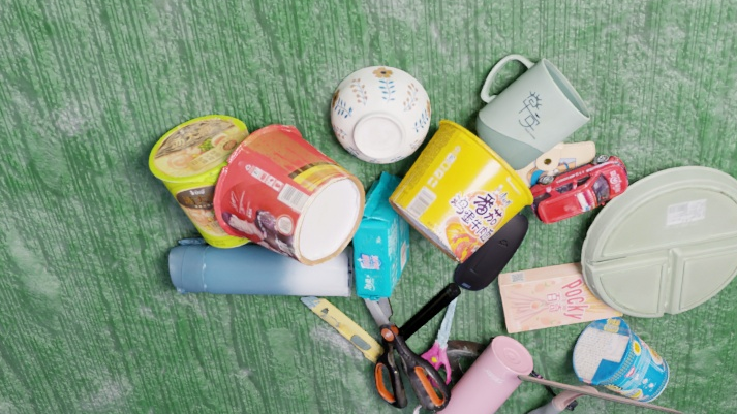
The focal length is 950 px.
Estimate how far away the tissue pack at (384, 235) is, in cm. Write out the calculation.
Edge pixels: (381, 174), (380, 299)
Actual span across the view: about 14.9 cm
Apparent span = sqrt((381 - 380)^2 + (299 - 174)^2) = 125 px
Depth = focal length * actual span / apparent span = 950 * 14.9 / 125 = 113.2 cm
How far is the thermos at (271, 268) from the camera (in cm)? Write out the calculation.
Edge pixels: (168, 265), (349, 271)
Actual span across the view: about 22.3 cm
Apparent span = sqrt((349 - 168)^2 + (271 - 265)^2) = 181 px
Depth = focal length * actual span / apparent span = 950 * 22.3 / 181 = 117.0 cm
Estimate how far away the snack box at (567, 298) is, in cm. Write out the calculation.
Edge pixels: (507, 331), (622, 314)
Actual span across the view: about 15.2 cm
Apparent span = sqrt((622 - 507)^2 + (331 - 314)^2) = 116 px
Depth = focal length * actual span / apparent span = 950 * 15.2 / 116 = 124.5 cm
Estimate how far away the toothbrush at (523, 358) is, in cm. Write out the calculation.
Edge pixels: (493, 337), (566, 410)
Actual span across the view: about 14.5 cm
Apparent span = sqrt((566 - 493)^2 + (410 - 337)^2) = 103 px
Depth = focal length * actual span / apparent span = 950 * 14.5 / 103 = 133.7 cm
